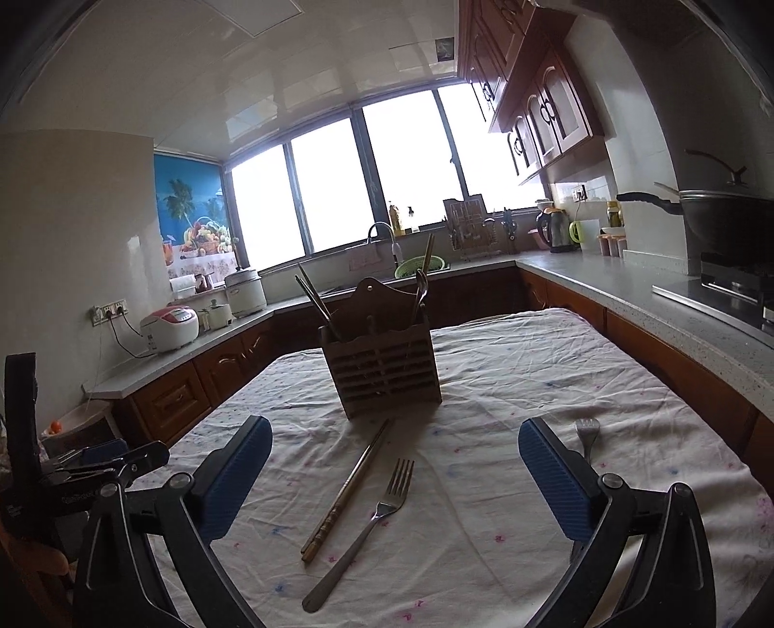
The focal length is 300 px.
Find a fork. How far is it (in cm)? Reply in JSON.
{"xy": [393, 498], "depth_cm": 25.0}
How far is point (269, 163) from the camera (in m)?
2.191
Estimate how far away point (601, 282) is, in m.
0.610
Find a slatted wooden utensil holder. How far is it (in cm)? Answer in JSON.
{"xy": [385, 369], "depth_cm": 40.3}
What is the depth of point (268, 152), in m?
2.161
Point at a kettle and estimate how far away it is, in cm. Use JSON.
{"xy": [555, 221], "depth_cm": 134.5}
